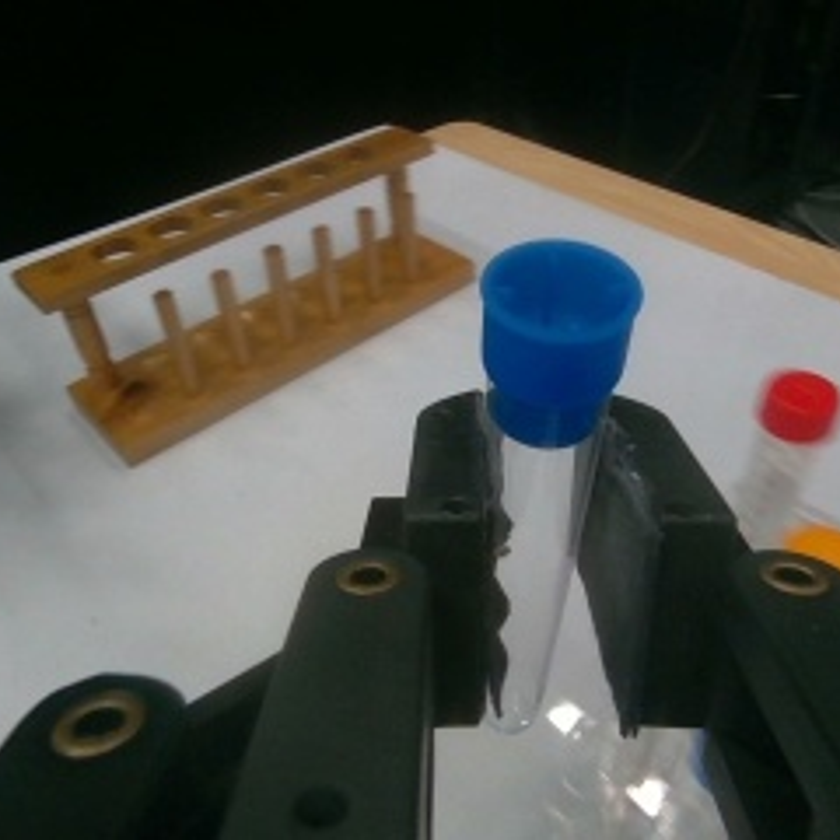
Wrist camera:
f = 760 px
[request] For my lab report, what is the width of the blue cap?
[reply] 0.5 inches
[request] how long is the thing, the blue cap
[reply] 0.8 inches
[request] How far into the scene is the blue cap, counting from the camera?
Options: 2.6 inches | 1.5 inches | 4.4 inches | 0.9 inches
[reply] 2.6 inches
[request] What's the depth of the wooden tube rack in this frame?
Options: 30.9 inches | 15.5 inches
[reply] 15.5 inches
